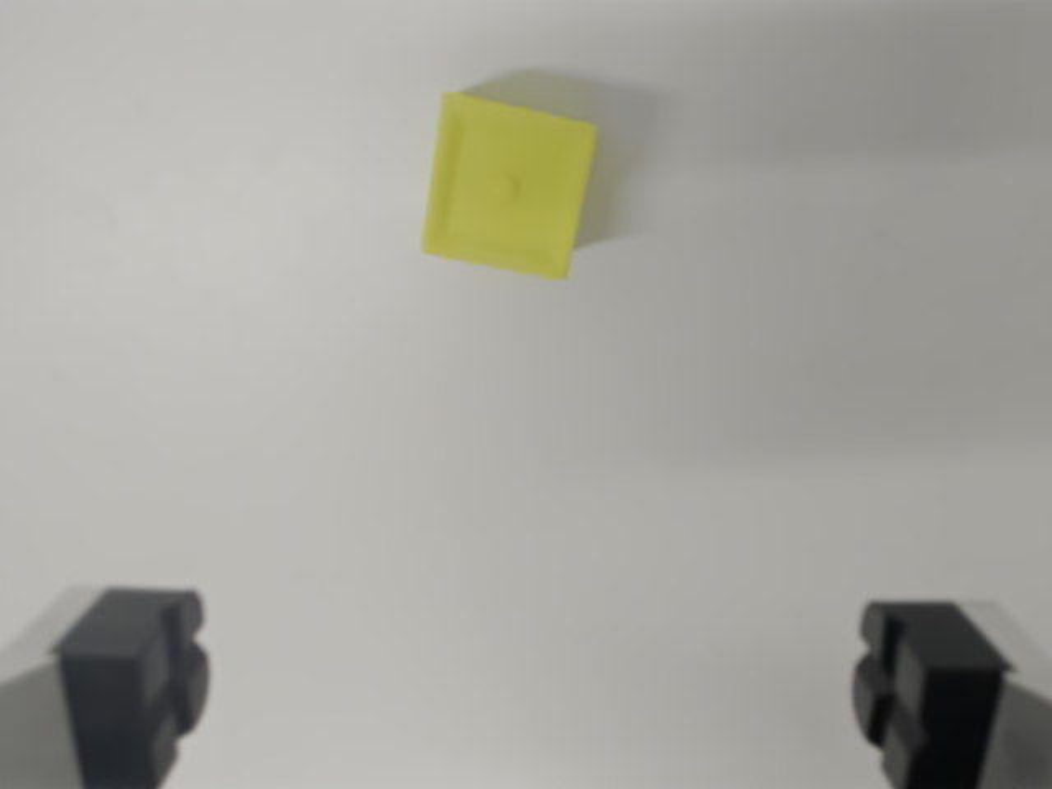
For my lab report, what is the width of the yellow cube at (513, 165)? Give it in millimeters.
Around 52 millimeters.
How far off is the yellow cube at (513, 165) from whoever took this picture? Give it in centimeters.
Around 29 centimeters.
